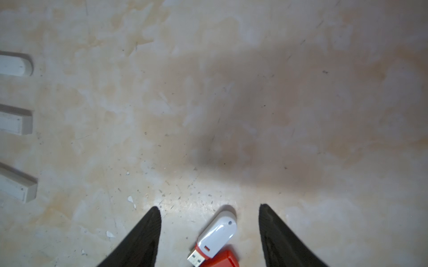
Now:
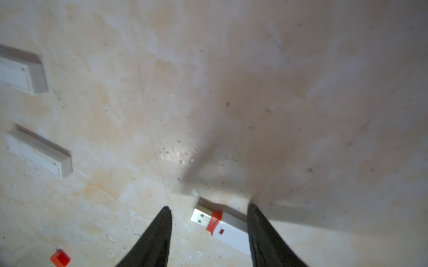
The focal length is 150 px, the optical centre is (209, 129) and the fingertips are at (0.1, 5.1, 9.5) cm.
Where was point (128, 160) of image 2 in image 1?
[83, 179]
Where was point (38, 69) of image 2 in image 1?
[29, 119]
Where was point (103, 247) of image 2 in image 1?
out of view
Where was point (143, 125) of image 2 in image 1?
[96, 151]
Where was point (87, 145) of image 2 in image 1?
[52, 171]
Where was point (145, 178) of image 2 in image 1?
[94, 193]
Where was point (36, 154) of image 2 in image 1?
[8, 182]
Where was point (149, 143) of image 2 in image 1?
[99, 163]
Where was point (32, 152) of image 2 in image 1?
[5, 181]
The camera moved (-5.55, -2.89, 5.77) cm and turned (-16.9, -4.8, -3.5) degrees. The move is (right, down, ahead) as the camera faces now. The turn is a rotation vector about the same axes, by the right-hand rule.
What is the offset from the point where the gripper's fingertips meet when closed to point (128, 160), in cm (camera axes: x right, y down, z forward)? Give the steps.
In image 1: (83, 179)
Lens distortion: small
Without the rotation = (83, 179) rotated by (16.9, 4.8, 3.5) degrees = (107, 125)
Parallax in y = 125 - 160 = -35 px
Pixels from centre = 125 - 129 = -4 px
Depth = (focal length * move down - pixels from centre * move ahead) / parallax = (150 * (-2.89) - (-4) * 5.77) / (-35) = (-433.5 - (-23.08)) / (-35) = -410.42 / (-35) = 11.7 cm
Right of the camera = (x - centre x) * depth / focal length = (128 - 209) * 11.7 / 150 = -6.3 cm
Down from the camera = (y - centre y) * depth / focal length = (160 - 129) * 11.7 / 150 = 2.4 cm
From the fingertips = (right, down, depth) - fingertips = (-6.3, 2.4, 11.7) - (0.1, 5.1, 9.5) = (-6.4, -2.7, 2.2) cm
Is that point where the fingertips would close? no
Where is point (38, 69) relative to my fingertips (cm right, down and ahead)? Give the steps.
In image 1: (29, 119)
Lens distortion: small
Without the rotation = (29, 119) rotated by (16.9, 4.8, 3.5) degrees = (48, 65)
Parallax in x = 48 - 38 = 10 px
Pixels from centre = 48 - 209 = -161 px
Depth = (focal length * move right - pixels from centre * move ahead) / parallax = (150 * (-5.55) - (-161) * 5.77) / 10 = (-832.5 - (-928.97)) / 10 = 96.47 / 10 = 9.6 cm
Right of the camera: about -11.0 cm
Down from the camera: about -3.6 cm
From the fingertips = (right, down, depth) - fingertips = (-11.0, -3.6, 9.6) - (0.1, 5.1, 9.5) = (-11.1, -8.7, 0.1) cm
Is that point where the fingertips would close? no
